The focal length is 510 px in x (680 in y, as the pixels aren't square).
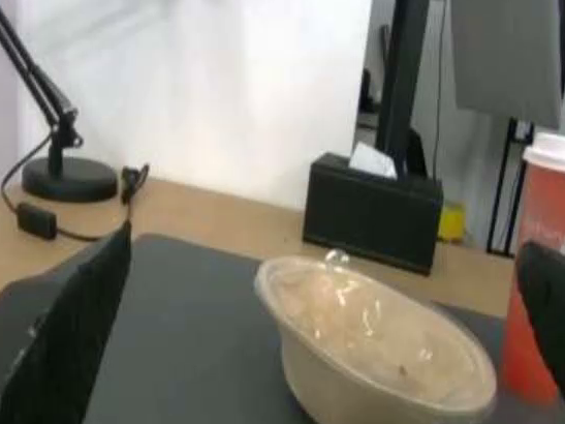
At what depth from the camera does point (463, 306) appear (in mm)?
648

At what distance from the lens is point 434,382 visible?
389 mm

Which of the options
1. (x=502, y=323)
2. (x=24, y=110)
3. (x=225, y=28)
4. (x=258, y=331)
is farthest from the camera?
(x=24, y=110)

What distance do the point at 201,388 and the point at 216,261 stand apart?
0.242 metres

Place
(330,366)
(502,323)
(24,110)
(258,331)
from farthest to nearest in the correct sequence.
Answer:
(24,110)
(502,323)
(258,331)
(330,366)

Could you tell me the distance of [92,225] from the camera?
69.3 centimetres

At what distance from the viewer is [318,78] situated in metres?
0.900

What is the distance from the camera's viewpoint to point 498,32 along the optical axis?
1874 mm

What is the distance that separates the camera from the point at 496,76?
1944mm

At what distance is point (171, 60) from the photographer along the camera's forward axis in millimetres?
940

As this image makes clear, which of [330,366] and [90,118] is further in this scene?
[90,118]

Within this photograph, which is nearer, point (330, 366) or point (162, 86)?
point (330, 366)

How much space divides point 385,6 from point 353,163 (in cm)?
225.1

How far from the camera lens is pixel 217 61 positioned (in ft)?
3.037

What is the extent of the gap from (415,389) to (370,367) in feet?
0.150

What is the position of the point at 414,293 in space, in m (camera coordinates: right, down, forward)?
(0.179, 0.082, 0.666)

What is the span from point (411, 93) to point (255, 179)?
34.4 cm

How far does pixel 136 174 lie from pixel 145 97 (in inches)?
5.58

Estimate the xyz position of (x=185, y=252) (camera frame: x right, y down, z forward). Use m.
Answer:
(-0.127, 0.040, 0.650)

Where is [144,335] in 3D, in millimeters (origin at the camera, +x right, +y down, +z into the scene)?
(-131, 88, 467)

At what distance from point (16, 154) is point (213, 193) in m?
0.446

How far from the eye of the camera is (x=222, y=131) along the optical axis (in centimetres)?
94.3

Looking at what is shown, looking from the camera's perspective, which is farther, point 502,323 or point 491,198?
point 491,198
